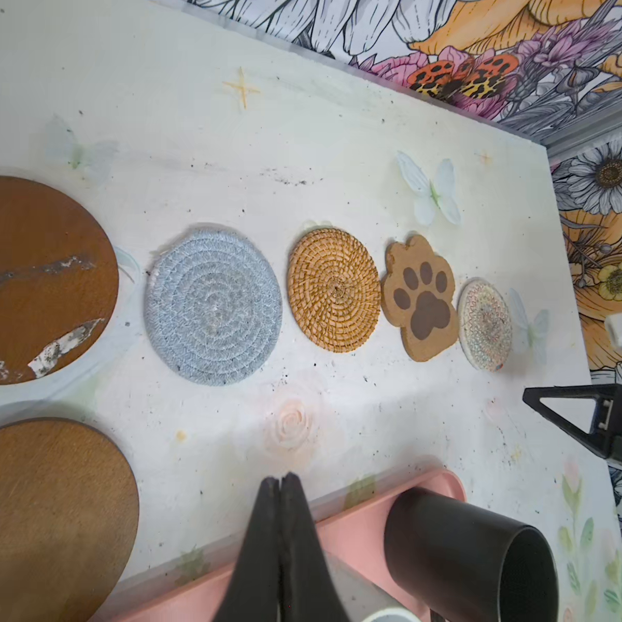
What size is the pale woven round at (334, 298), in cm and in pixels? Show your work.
Actual size ~ 10.5 cm
Edge pixels: (334, 228), (334, 351)
Size in the image = 351 - 228 = 123 px
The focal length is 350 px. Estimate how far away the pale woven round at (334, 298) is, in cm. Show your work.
Distance = focal length * actual size / size in the image = 350 * 10.5 / 123 = 29.9 cm
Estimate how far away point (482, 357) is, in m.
0.411
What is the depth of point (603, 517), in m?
0.515
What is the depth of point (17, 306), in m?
0.194
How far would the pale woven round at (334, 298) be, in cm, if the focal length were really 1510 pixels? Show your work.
Distance = focal length * actual size / size in the image = 1510 * 10.5 / 123 = 128.9 cm
